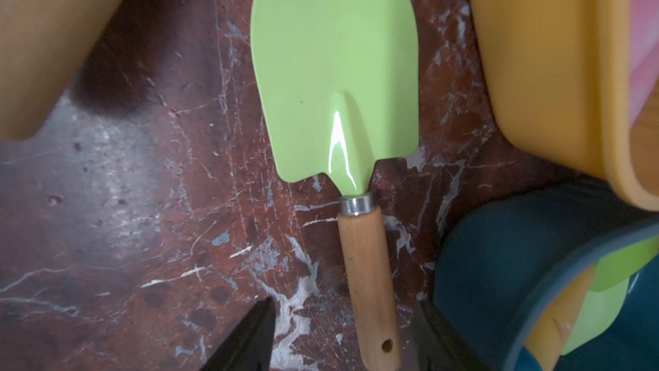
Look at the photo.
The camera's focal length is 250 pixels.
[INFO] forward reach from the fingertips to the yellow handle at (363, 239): 1.1 in
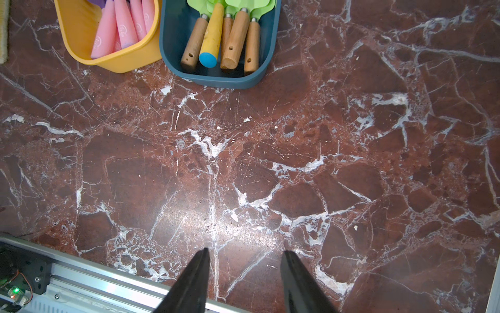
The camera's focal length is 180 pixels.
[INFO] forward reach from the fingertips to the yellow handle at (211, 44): 8.9 in
